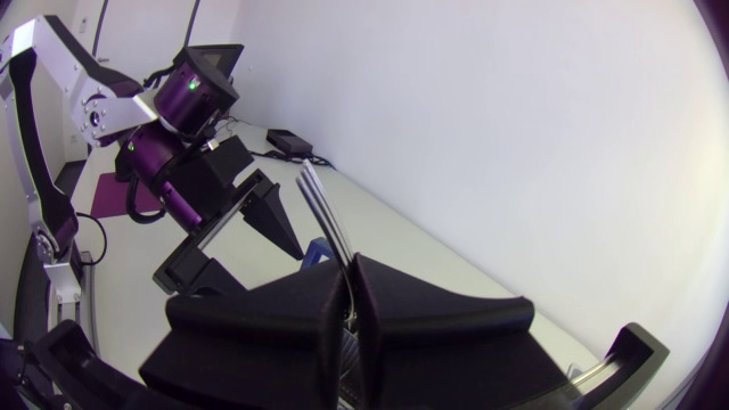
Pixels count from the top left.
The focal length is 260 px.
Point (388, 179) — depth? Approx. 916 millimeters.
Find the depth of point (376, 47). Approx. 895 millimeters.
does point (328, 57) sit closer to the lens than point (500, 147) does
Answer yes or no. No.
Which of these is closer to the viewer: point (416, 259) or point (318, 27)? Point (416, 259).
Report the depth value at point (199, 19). Approx. 1757 millimeters.
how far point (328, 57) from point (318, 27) Approx. 227 millimeters.
